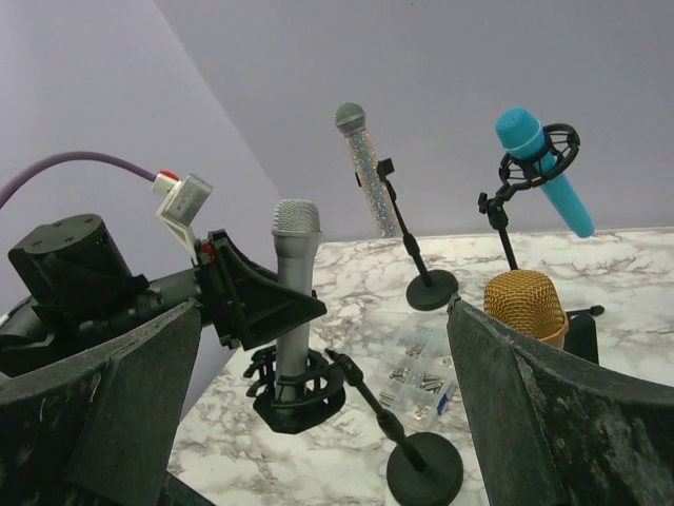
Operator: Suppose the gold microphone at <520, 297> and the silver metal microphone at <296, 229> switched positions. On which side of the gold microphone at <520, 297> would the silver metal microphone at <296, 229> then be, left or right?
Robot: Right
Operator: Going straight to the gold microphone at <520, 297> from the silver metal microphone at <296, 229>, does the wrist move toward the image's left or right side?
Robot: Right
